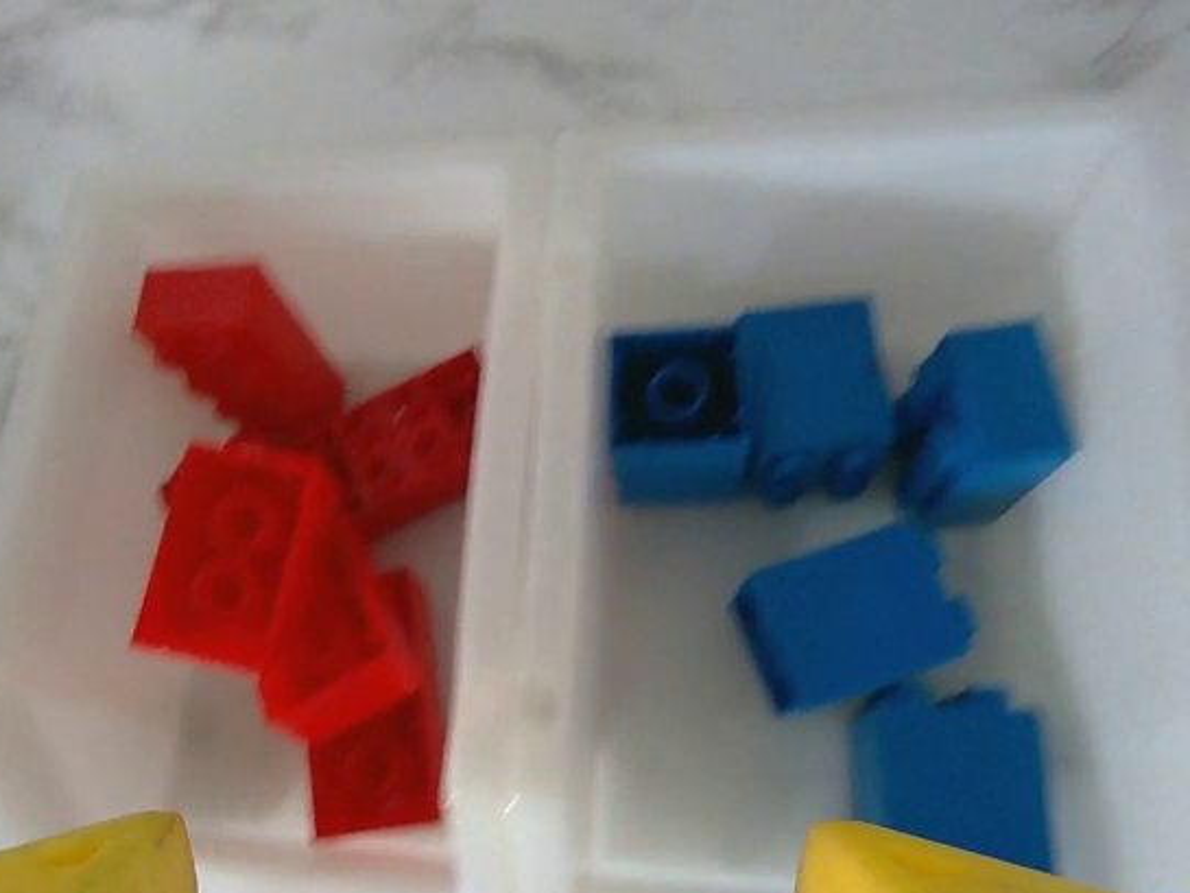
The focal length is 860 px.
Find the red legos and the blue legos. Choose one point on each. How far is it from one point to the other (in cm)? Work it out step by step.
Red legos: at (295, 568), depth ≈ 18.3 cm
Blue legos: at (863, 546), depth ≈ 19.0 cm
Offset across the image ≈ 12.4 cm
Depth offset = 19.0 - 18.3 = 0.7 cm
Distance = √(offset across the image² + depth offset²) = √(12.4² + 0.7²) = 12.4 cm
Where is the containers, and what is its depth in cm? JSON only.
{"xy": [536, 437], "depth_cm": 16.5}
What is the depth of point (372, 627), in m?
0.190
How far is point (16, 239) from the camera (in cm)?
31.9
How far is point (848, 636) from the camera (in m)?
0.185
